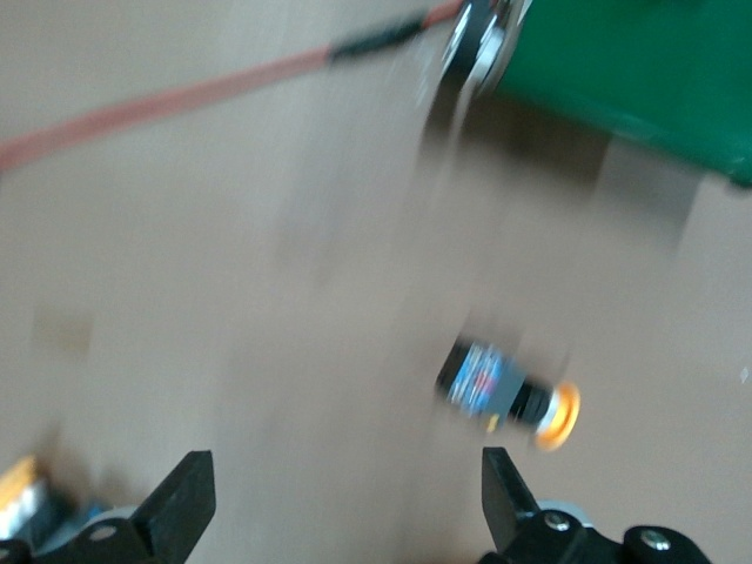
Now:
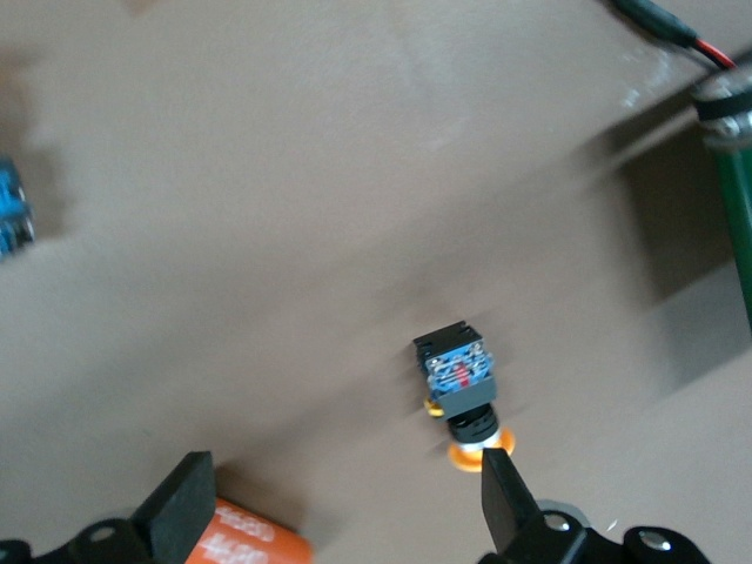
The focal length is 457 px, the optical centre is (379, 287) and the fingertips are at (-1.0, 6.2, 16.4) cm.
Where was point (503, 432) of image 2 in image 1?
[563, 389]
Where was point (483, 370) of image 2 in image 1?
[496, 362]
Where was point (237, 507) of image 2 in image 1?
out of view
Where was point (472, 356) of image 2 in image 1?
[479, 359]
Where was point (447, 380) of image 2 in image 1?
[475, 394]
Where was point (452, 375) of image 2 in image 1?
[476, 387]
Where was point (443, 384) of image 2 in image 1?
[476, 399]
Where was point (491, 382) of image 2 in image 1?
[511, 366]
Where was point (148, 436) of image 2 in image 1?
out of view
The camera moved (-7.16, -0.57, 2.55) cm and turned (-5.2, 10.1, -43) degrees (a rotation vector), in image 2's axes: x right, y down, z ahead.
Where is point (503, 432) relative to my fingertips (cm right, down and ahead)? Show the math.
In image 1: (563, 389)
Lens distortion: small
Corrected for the turn = (563, 389) rotated by (5.2, -10.1, 43) degrees = (383, 411)
Parallax in x = 383 - 503 = -120 px
Pixels from centre = 383 - 379 = 4 px
Depth = (focal length * move right - pixels from centre * move ahead) / parallax = (457 * (-7.16) - 4 * 2.55) / (-120) = (-3272.12 - 10.2) / (-120) = -3282.32 / (-120) = 27.4 cm
Right of the camera = (x - centre x) * depth / focal length = (503 - 379) * 27.4 / 457 = 7.4 cm
Down from the camera = (y - centre y) * depth / focal length = (432 - 287) * 27.4 / 457 = 8.7 cm
Offset = (right, down, depth) - fingertips = (7.4, 8.7, 27.4) - (-1.0, 6.2, 16.4) = (8.4, 2.5, 11.0) cm
Between the fingers? no
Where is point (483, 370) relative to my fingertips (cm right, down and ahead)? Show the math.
In image 1: (496, 362)
Lens distortion: small
Corrected for the turn = (496, 362) rotated by (5.2, -10.1, 43) degrees = (354, 352)
Parallax in x = 354 - 483 = -129 px
Pixels from centre = 354 - 379 = -25 px
Depth = (focal length * move right - pixels from centre * move ahead) / parallax = (457 * (-7.16) - (-25) * 2.55) / (-129) = (-3272.12 - (-63.75)) / (-129) = -3208.37 / (-129) = 24.9 cm
Right of the camera = (x - centre x) * depth / focal length = (483 - 379) * 24.9 / 457 = 5.7 cm
Down from the camera = (y - centre y) * depth / focal length = (370 - 287) * 24.9 / 457 = 4.5 cm
Offset = (right, down, depth) - fingertips = (5.7, 4.5, 24.9) - (-1.0, 6.2, 16.4) = (6.7, -1.7, 8.5) cm
Between the fingers? no
